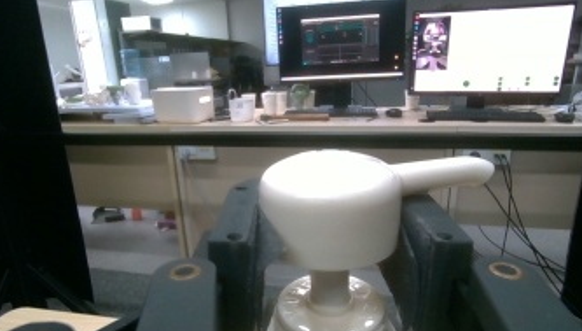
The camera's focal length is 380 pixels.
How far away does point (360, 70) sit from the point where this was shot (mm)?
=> Approx. 1863 millimeters.
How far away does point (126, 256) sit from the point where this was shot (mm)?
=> Approx. 2036 millimeters.
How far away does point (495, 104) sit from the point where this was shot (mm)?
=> Approx. 1767 millimeters.
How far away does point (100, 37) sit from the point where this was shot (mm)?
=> Approx. 4362 millimeters.
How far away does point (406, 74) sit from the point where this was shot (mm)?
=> Approx. 1828 millimeters.
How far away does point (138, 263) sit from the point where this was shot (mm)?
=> Approx. 1965 millimeters.
